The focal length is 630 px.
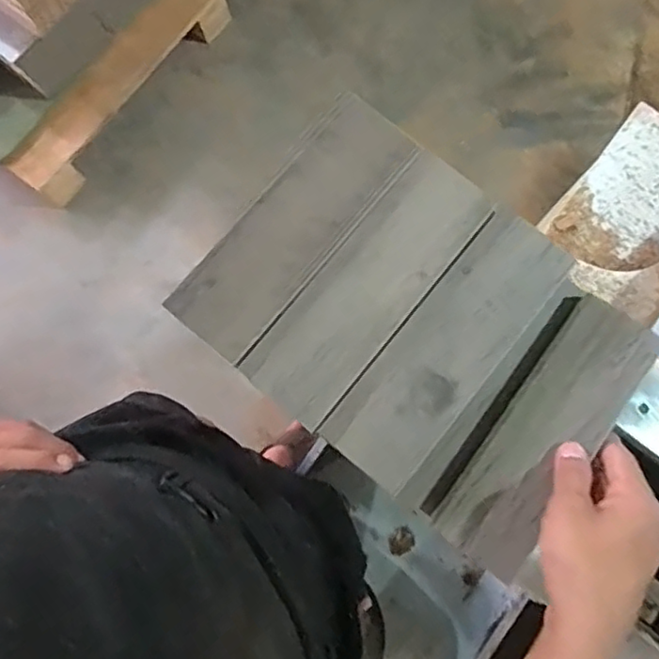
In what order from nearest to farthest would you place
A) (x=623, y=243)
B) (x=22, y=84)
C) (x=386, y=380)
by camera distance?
1. (x=386, y=380)
2. (x=623, y=243)
3. (x=22, y=84)

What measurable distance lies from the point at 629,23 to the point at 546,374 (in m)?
1.33

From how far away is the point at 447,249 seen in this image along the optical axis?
1.408 feet

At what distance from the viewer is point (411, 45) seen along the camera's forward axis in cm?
140.4

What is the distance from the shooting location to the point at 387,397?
416 mm

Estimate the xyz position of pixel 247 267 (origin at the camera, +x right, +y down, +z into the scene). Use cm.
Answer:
(-5.4, -4.2, 42.4)

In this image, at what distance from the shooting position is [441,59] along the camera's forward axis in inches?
54.91

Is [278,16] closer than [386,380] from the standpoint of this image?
No

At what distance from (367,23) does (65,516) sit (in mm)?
1353

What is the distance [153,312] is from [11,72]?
0.58 meters

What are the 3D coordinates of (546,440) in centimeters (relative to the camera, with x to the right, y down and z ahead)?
(15.2, 7.7, 43.5)

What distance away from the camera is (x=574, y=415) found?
0.44 m

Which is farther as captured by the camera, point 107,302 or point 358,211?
point 107,302

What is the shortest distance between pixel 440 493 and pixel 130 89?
1.27 meters

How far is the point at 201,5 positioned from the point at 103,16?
8.42 inches

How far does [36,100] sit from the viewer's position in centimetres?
140.3

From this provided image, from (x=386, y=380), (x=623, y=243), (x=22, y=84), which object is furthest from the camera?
(x=22, y=84)

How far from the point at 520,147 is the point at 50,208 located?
42.43 inches

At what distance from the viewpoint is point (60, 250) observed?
4.764ft

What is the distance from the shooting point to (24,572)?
0.29 meters

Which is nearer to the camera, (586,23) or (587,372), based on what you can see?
(587,372)

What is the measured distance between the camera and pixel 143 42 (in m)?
1.40

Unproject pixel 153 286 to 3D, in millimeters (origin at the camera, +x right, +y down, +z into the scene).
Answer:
(-378, -96, 1381)
